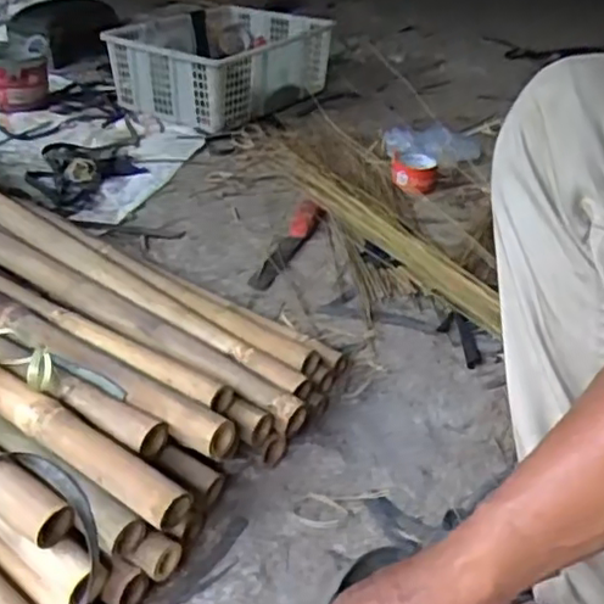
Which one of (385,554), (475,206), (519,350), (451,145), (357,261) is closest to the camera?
(519,350)

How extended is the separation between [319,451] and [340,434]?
0.04m

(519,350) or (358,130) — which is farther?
(358,130)

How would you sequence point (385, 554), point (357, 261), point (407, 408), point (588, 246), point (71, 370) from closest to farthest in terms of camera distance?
point (588, 246) → point (385, 554) → point (71, 370) → point (407, 408) → point (357, 261)

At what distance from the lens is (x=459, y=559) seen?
1.355 ft

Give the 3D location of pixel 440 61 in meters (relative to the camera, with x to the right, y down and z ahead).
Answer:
(0.400, -0.697, 2.159)

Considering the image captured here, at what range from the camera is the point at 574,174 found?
0.46 m

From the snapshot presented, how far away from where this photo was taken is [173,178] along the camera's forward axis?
1304 millimetres

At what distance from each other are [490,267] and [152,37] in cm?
90.5

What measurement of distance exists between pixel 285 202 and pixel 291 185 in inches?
2.99

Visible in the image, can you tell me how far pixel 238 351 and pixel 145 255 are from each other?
13.70 inches

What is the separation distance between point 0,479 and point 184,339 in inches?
9.99

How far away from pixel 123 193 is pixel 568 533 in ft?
3.27

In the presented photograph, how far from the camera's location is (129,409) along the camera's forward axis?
657 mm

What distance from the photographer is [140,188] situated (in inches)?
50.01

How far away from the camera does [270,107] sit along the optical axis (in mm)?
1651

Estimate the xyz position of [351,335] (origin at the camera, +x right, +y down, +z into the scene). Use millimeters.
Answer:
(61, 42, 934)

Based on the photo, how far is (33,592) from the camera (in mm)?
581

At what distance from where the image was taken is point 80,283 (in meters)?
0.86

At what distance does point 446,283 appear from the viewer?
102.5 cm

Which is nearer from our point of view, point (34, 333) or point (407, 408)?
point (34, 333)

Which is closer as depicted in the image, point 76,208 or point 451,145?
point 76,208

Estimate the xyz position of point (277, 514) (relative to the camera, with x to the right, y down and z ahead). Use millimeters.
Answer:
(-23, 196, 694)
